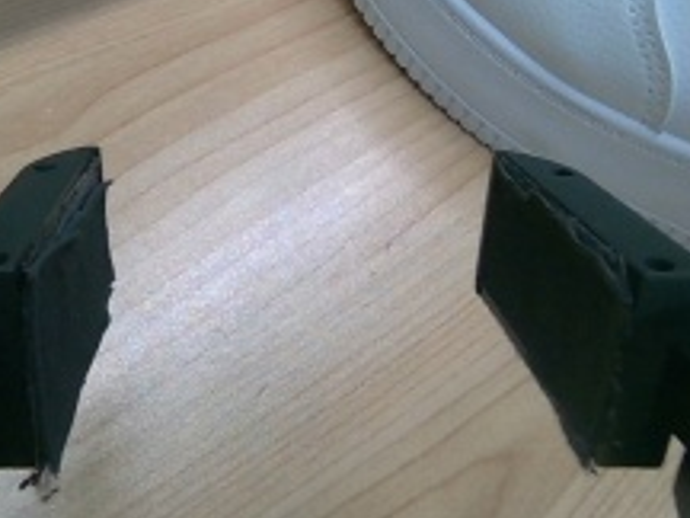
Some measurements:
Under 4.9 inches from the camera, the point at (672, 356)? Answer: Yes
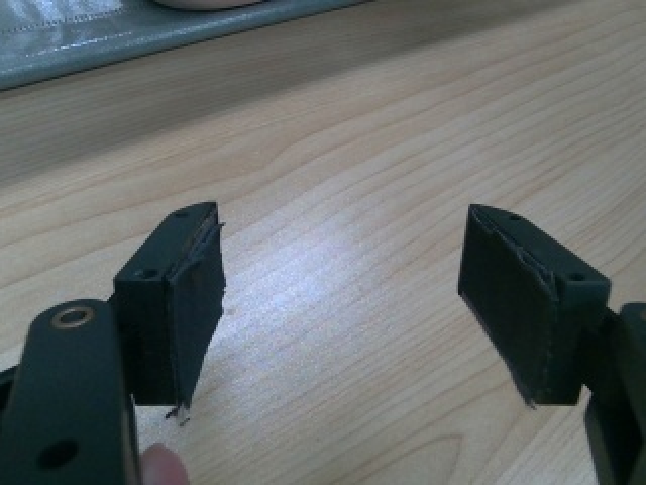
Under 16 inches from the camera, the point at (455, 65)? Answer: Yes
